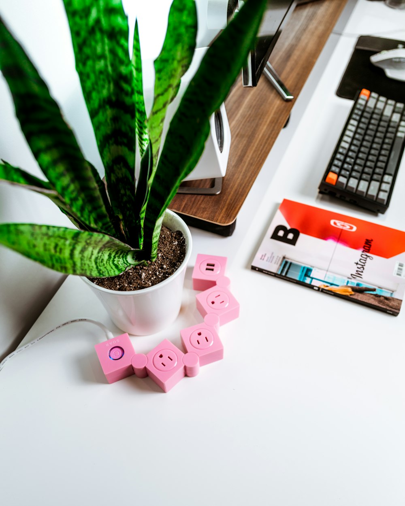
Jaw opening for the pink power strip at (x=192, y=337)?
2.3 inches
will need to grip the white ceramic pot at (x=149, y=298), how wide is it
5.5 inches
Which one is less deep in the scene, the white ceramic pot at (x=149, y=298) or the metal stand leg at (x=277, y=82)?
The white ceramic pot
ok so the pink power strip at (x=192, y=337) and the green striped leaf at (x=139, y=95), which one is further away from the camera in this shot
The pink power strip
